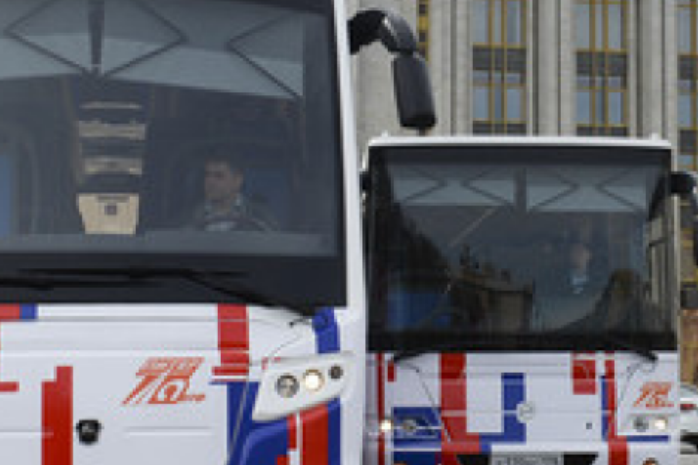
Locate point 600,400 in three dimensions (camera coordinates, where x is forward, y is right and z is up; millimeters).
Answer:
(11227, 1809, -1208)

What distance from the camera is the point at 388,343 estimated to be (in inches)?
445

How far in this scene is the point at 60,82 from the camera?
22.7ft

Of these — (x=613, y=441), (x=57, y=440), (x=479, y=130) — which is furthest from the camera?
(x=479, y=130)

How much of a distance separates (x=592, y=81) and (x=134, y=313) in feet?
160

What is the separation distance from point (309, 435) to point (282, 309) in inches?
22.0

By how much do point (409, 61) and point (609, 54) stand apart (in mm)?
48253

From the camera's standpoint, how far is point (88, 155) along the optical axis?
6862 millimetres

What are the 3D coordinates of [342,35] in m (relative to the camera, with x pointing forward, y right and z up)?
(7.36, -0.03, 0.93)

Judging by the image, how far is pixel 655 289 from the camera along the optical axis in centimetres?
1144

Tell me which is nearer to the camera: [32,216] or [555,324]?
[32,216]

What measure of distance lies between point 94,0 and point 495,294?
516 cm

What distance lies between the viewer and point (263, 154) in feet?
23.2

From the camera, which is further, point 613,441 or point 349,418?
point 613,441

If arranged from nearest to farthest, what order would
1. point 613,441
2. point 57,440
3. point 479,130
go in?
point 57,440 < point 613,441 < point 479,130

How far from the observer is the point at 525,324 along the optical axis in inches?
447

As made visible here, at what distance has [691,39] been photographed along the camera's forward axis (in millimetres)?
54930

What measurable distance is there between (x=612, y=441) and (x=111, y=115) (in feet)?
18.3

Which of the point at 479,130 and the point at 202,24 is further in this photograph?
the point at 479,130

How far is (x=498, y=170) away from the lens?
11600 millimetres

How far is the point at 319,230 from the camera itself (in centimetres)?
702

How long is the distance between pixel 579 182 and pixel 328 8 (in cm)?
461

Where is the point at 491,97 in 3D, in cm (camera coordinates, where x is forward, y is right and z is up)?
(5377, 491, 465)
